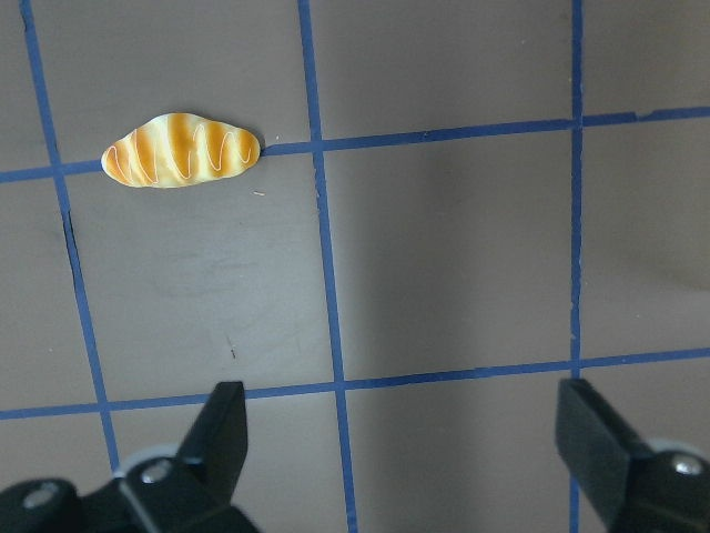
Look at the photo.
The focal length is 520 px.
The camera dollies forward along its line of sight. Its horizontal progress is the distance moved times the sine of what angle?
13 degrees.

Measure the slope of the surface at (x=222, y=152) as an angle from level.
13 degrees.

